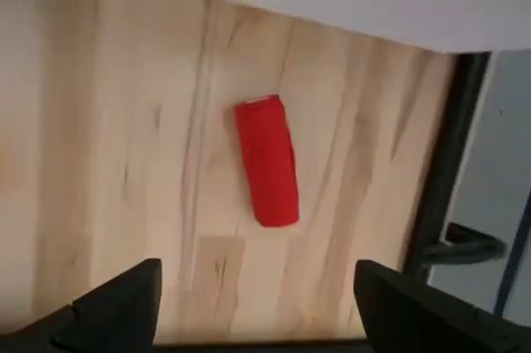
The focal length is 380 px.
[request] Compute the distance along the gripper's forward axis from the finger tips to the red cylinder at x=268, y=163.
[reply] 0.199 meters
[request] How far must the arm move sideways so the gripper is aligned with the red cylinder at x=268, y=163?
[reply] right: 0.025 meters
